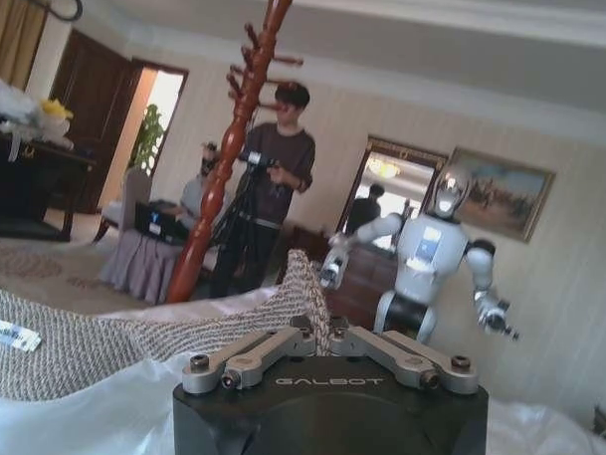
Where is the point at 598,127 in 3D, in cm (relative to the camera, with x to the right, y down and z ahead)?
(231.0, -77.9, 307.1)

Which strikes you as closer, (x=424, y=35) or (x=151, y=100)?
(x=424, y=35)

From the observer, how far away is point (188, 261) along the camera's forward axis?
1454mm

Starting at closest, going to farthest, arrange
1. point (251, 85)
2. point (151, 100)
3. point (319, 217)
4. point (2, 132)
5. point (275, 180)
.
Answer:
point (251, 85) < point (275, 180) < point (2, 132) < point (319, 217) < point (151, 100)

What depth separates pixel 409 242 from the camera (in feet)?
5.751

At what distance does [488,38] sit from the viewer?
2578 millimetres

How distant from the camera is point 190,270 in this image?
1459 mm

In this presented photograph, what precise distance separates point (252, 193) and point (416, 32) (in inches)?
66.72

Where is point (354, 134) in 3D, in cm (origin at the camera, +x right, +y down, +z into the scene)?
(49.7, -89.3, 378.2)

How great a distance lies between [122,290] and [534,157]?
340.7 centimetres

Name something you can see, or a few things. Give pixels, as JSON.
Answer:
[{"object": "thin dark curved hook", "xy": [80, 8]}, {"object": "weave", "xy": [103, 340]}]

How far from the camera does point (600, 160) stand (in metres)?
3.048

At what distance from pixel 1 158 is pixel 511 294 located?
428.9 centimetres

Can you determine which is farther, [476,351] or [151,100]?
[151,100]

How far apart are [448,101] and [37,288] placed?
11.477 ft

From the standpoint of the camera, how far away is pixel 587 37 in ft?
7.495

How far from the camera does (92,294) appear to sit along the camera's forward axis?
8.538 feet

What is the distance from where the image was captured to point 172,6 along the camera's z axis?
3912mm
